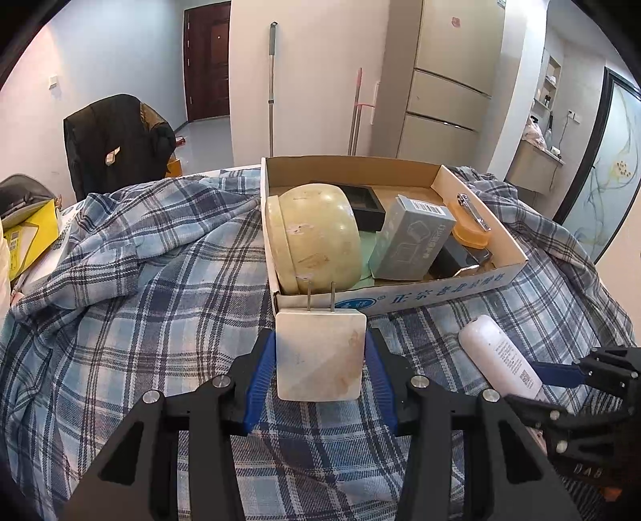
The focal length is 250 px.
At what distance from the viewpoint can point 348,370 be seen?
0.118 m

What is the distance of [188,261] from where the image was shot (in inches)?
7.43

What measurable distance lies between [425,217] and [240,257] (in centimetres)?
15.0

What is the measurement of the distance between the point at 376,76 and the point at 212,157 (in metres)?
1.677

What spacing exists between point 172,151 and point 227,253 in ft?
4.160

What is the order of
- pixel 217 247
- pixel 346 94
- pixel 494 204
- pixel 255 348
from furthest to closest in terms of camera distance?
pixel 346 94 > pixel 494 204 > pixel 217 247 > pixel 255 348

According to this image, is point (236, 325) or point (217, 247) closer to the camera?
point (236, 325)

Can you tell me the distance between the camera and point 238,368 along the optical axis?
3.33 inches

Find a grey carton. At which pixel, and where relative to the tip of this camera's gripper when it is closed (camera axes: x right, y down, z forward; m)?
[412,240], offset (0.066, -0.056, 0.034)

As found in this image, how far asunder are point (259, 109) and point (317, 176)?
1.377m

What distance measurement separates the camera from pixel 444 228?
161mm

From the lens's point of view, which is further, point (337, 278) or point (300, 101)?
point (300, 101)

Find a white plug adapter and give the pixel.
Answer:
[320,354]

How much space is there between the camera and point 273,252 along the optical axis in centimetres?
12.4

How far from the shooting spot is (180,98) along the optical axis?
271.0 cm

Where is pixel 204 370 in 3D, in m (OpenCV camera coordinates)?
(-0.072, 0.061, 0.131)

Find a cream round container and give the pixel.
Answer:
(316, 237)

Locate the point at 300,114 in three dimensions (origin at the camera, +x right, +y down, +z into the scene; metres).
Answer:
(-0.123, -0.982, 1.318)

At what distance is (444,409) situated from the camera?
0.195ft

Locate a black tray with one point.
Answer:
(362, 202)

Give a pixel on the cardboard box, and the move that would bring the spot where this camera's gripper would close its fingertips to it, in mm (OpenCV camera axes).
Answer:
(440, 294), offset (93, -16, 42)

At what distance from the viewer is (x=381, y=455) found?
0.354 feet

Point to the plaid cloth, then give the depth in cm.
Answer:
(160, 280), 17.1 cm
